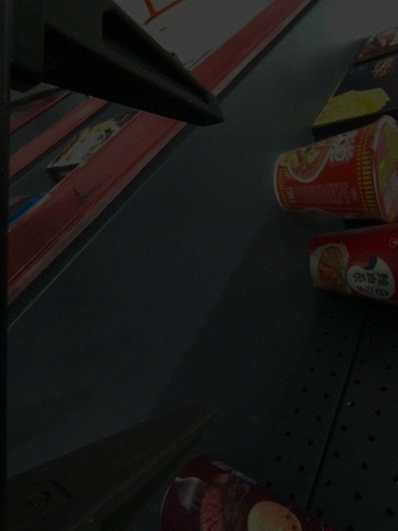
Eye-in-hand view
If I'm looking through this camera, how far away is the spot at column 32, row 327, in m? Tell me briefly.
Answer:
It's 0.228m away.
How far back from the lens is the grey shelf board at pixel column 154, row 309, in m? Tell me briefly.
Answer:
Around 0.288m.
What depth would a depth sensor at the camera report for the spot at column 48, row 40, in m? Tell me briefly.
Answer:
Estimated at 0.066m.
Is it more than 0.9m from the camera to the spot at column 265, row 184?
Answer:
no
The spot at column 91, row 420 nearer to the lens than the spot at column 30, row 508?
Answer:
no
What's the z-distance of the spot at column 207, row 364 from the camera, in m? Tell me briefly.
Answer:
It's about 0.325m away.
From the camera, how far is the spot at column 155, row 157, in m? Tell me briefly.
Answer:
The camera is 0.292m from the spot at column 155, row 157.
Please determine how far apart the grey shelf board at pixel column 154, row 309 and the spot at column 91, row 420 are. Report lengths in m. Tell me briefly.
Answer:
Around 0.088m, point to point.
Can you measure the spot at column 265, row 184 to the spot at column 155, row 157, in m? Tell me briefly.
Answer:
Close to 0.140m.
